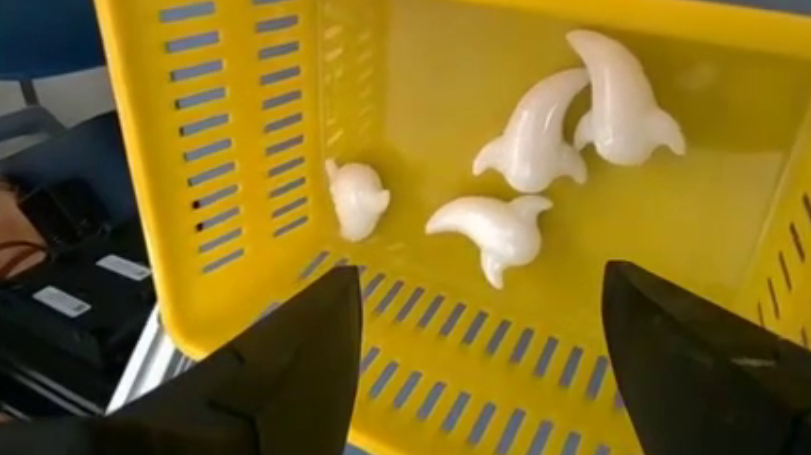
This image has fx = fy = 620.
With respect to the fingers, the yellow tray seen at column 303, row 55 is located on the left.
Along the tool axis, the yellow tray seen at column 303, row 55 sits beyond the tool tip by 7.5 centimeters.
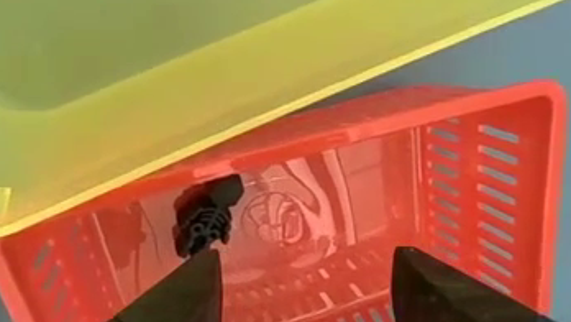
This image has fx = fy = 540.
With respect to the fingers, the red basket seen at column 419, row 166 is located on the right.
Along the tool axis, the red basket seen at column 419, row 166 sits beyond the tool tip by 9.9 centimeters.
